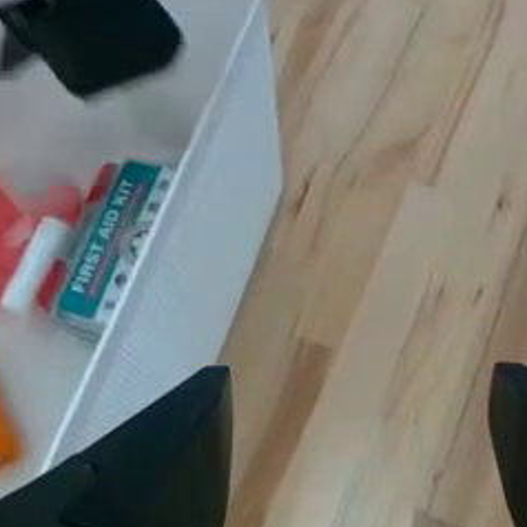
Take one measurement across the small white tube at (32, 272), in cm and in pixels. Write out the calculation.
Physical size ≈ 7.7 cm
Opposite edges: (14, 311), (59, 220)
Apparent size = √((59 − 14)² + (311 − 220)²) = 102 px
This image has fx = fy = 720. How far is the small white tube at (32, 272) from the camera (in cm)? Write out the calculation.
Depth = focal length × physical size ÷ apparent size = 720 × 7.7 ÷ 102 = 54.4 cm
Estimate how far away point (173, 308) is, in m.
0.407
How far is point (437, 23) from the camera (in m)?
0.642
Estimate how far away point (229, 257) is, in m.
0.487
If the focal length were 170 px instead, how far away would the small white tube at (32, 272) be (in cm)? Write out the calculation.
Depth = focal length × physical size ÷ apparent size = 170 × 7.7 ÷ 102 = 12.8 cm
